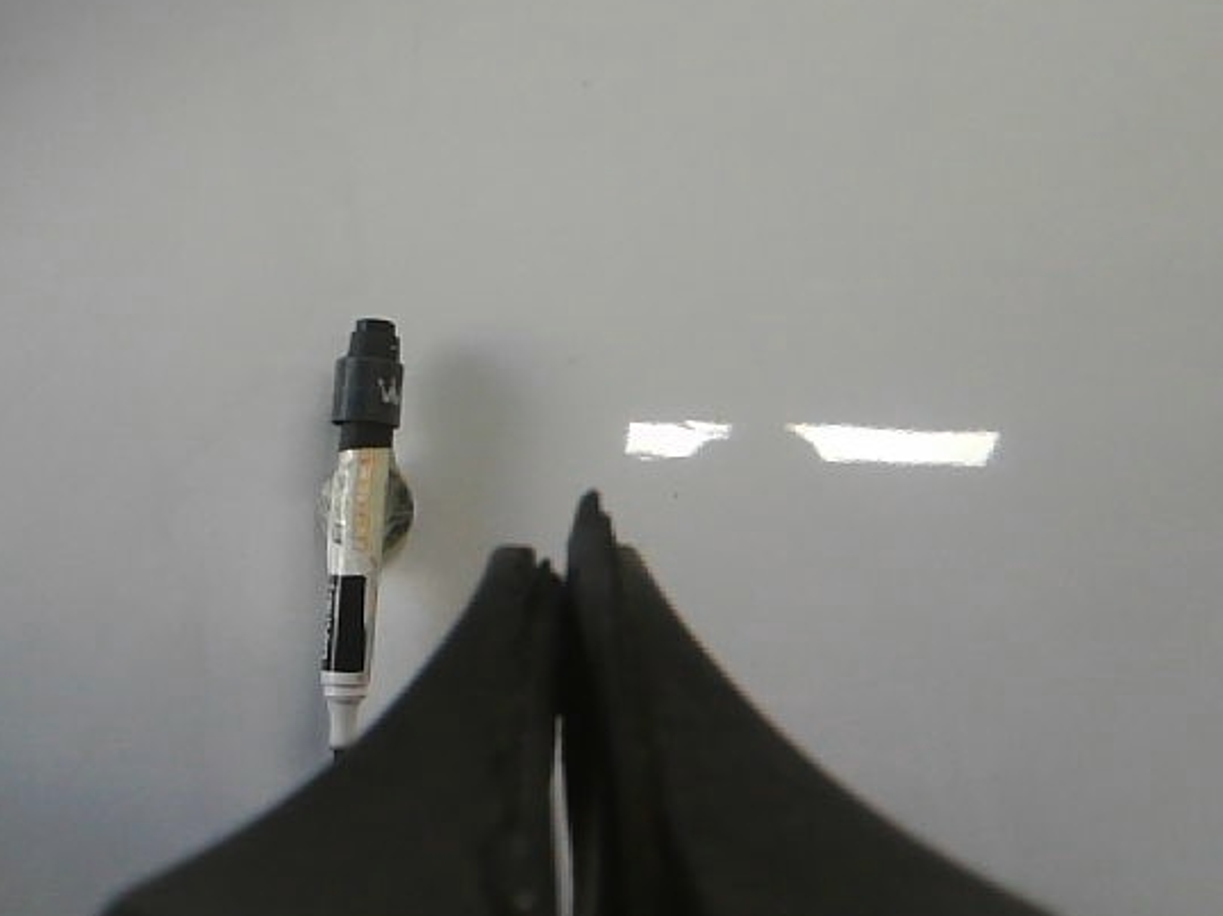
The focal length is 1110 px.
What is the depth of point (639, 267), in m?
0.38
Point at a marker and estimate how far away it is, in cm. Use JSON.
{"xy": [369, 371], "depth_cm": 34.7}
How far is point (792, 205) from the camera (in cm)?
38.7
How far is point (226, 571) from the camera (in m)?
0.36
